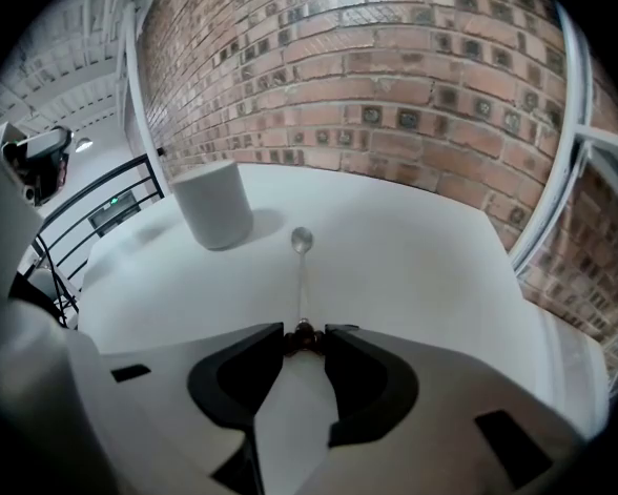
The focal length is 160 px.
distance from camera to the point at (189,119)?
approx. 613 millimeters

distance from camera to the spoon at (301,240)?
approx. 191 millimeters

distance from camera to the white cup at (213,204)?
approx. 149 millimeters

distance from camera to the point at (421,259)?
approx. 164 millimeters

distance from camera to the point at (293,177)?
approx. 391 millimeters

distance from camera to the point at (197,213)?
approx. 149 millimeters

